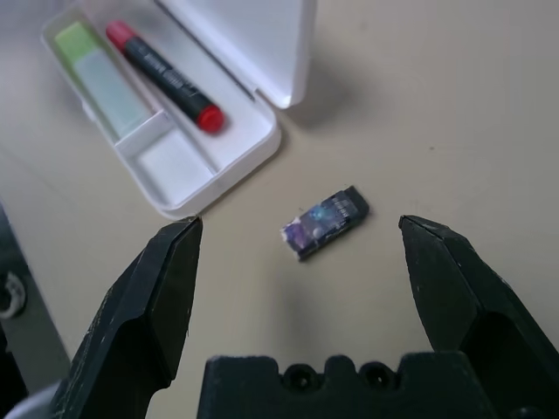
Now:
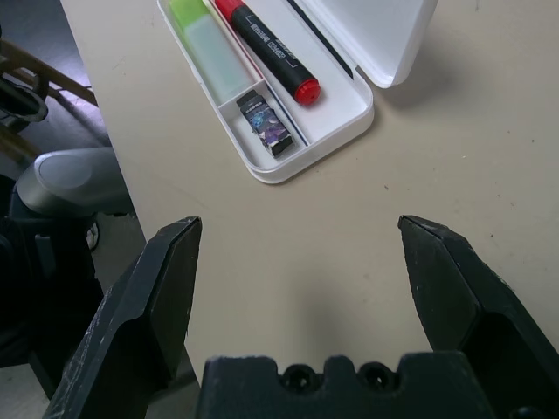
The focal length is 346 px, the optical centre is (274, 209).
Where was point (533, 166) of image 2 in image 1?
[433, 169]
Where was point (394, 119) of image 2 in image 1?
[301, 137]
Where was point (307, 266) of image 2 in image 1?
[231, 303]
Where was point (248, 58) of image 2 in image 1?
[145, 89]
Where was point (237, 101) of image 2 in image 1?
[137, 136]
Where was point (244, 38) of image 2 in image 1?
[138, 70]
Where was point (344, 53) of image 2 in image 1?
[242, 77]
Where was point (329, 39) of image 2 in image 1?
[226, 64]
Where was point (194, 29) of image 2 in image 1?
[84, 63]
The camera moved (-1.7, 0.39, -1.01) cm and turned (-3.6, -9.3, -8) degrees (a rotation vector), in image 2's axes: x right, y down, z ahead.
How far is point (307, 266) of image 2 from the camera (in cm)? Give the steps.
Same point in image 1: (231, 303)
Lens distortion: small
Corrected for the turn = (231, 303) rotated by (3.6, 9.3, 8) degrees = (277, 276)
Shift in x = 277 − 307 = -30 px
Pixels from centre = 277 − 274 = 3 px
Depth = (focal length × move right − pixels from centre × move ahead) ÷ shift = (346 × (-1.7) − 3 × (-1.01)) ÷ (-30) = (-588.2 − (-3.03)) ÷ (-30) = -585.17 ÷ (-30) = 19.5 cm
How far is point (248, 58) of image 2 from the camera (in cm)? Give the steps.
Same point in image 1: (145, 89)
Lens distortion: small
Corrected for the turn = (145, 89) rotated by (3.6, 9.3, 8) degrees = (222, 57)
Shift in x = 222 − 248 = -26 px
Pixels from centre = 222 − 274 = -52 px
Depth = (focal length × move right − pixels from centre × move ahead) ÷ shift = (346 × (-1.7) − (-52) × (-1.01)) ÷ (-26) = (-588.2 − 52.52) ÷ (-26) = -640.72 ÷ (-26) = 24.6 cm
